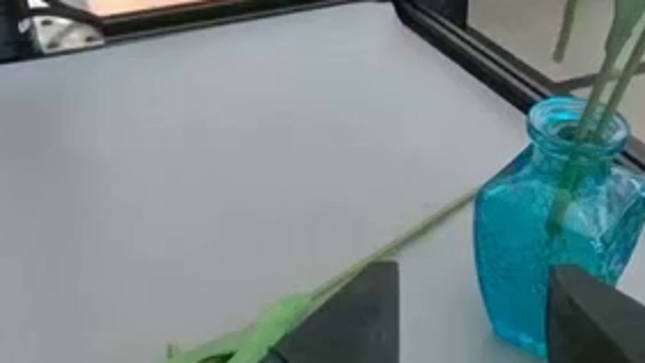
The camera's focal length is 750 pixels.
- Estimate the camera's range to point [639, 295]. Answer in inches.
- Depth: 15.8 in.
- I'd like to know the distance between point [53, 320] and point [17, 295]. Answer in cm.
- Estimated: 3.3 cm.
